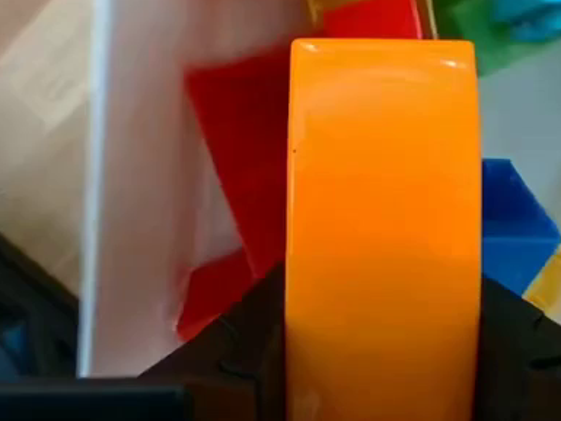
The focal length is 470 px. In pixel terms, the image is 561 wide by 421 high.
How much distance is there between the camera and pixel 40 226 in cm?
17.8

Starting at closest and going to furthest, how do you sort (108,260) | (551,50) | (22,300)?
(108,260) → (551,50) → (22,300)

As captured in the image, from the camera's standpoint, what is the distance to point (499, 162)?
0.414 feet

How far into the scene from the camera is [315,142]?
71 mm

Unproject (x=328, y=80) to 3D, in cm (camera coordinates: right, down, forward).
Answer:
(0.7, -2.0, 7.1)

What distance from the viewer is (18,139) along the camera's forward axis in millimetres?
166

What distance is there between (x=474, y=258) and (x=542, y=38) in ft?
0.18

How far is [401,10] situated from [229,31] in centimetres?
6.8

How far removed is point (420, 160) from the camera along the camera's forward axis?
0.07 metres

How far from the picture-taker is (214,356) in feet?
0.21

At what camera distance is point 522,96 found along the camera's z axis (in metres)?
0.15

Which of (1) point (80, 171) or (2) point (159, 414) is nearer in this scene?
(2) point (159, 414)

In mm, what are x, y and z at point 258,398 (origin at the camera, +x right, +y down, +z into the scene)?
(-3, 25, 63)

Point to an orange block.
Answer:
(382, 176)

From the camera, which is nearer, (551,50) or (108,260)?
(108,260)

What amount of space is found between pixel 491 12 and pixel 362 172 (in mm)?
63

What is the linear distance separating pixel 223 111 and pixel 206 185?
0.04 meters

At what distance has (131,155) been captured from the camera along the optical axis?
9.7 cm
